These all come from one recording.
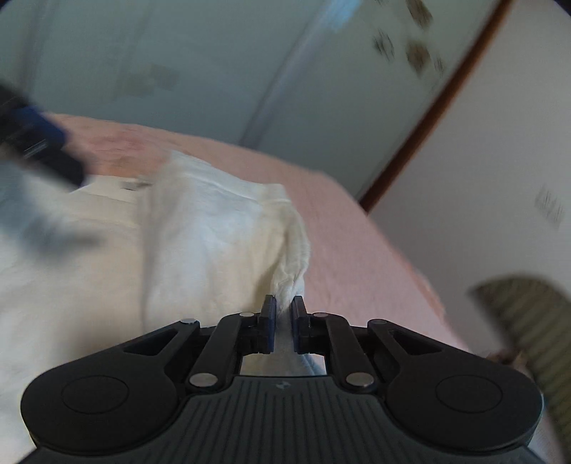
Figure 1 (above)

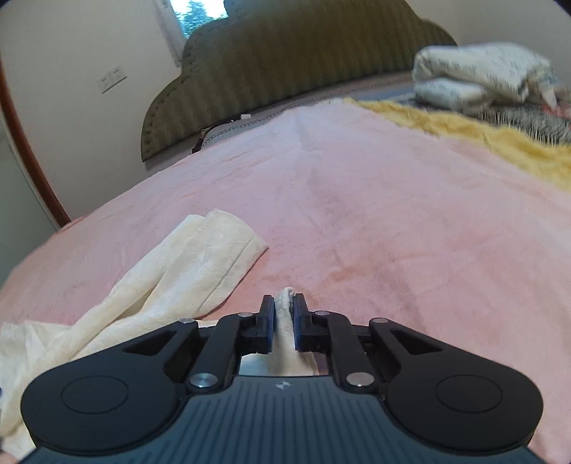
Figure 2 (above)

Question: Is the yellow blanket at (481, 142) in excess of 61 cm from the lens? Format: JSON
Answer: {"estimate": false}

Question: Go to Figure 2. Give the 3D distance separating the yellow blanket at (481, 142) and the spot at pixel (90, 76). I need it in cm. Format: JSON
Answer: {"estimate_cm": 166.5}

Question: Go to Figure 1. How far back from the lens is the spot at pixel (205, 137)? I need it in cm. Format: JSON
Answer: {"estimate_cm": 80.1}

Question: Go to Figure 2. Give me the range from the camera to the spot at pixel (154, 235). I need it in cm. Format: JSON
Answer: {"estimate_cm": 34.7}

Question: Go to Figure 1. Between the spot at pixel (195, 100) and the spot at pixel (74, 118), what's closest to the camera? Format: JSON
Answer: {"estimate": "spot at pixel (74, 118)"}

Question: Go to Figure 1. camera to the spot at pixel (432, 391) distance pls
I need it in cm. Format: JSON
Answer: {"estimate_cm": 4.8}

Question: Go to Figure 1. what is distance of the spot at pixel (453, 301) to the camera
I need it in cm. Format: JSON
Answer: {"estimate_cm": 106.0}

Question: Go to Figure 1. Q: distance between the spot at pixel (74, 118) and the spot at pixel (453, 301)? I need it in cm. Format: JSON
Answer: {"estimate_cm": 142.4}

